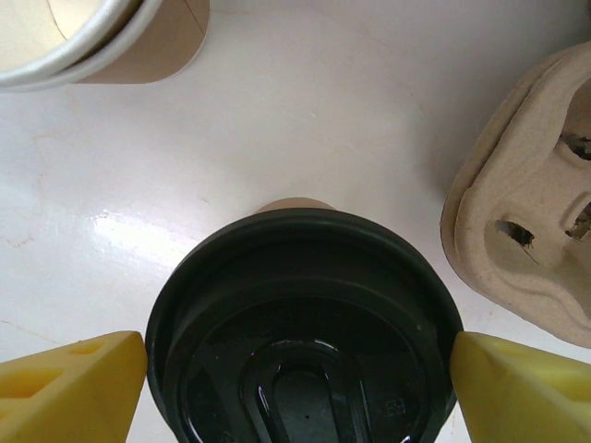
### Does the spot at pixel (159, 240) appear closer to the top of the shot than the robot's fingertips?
Yes.

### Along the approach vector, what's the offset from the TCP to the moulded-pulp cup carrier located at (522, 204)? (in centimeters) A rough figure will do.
Around 9 cm.

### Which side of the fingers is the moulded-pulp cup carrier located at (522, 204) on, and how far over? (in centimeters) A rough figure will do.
Right: 11 cm.

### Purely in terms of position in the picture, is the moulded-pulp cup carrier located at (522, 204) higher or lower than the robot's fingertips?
Higher.

